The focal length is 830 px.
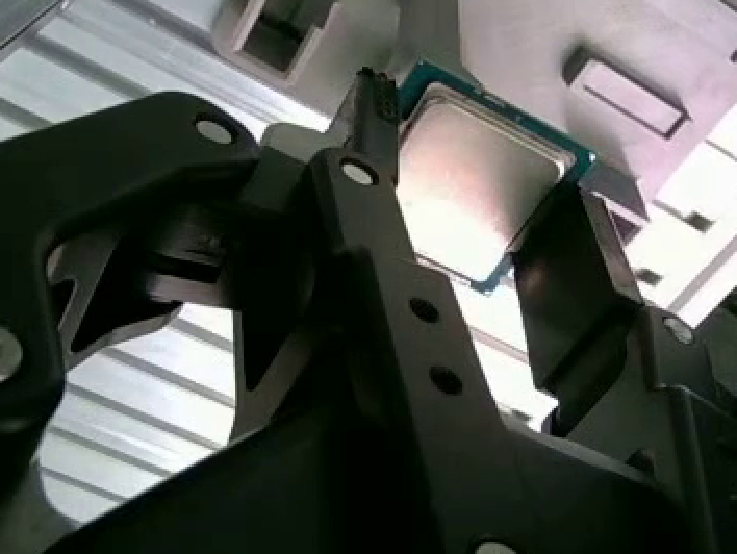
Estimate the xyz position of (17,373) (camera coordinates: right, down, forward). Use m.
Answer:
(-0.029, 0.008, 0.070)

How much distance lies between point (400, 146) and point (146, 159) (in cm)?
6.5

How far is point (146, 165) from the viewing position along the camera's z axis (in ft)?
0.332

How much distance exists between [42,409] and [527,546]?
0.042 m

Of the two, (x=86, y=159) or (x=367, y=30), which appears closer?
(x=86, y=159)

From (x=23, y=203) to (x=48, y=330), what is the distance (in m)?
0.019

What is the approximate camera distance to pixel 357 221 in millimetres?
105

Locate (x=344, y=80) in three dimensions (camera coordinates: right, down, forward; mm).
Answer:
(-11, -89, 369)

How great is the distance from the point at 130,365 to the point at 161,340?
29 millimetres

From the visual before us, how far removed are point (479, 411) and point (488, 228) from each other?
86mm

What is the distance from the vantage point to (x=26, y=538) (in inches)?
2.77

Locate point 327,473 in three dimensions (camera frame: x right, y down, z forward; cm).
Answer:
(-0.4, 1.8, 7.8)

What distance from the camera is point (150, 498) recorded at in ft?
0.225

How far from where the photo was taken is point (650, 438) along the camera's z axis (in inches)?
4.04

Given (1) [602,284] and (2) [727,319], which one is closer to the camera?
(1) [602,284]

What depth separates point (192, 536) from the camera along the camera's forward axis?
0.067 m

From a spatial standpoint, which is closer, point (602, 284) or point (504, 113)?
point (602, 284)

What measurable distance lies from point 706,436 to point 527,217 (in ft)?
0.235

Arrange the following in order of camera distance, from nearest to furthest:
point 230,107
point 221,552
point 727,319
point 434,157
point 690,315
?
point 221,552 < point 434,157 < point 230,107 < point 690,315 < point 727,319

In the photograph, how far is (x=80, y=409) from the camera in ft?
1.677

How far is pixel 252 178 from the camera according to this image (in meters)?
0.116

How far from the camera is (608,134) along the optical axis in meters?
0.376

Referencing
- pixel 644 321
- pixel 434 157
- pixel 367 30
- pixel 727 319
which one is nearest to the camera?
pixel 644 321
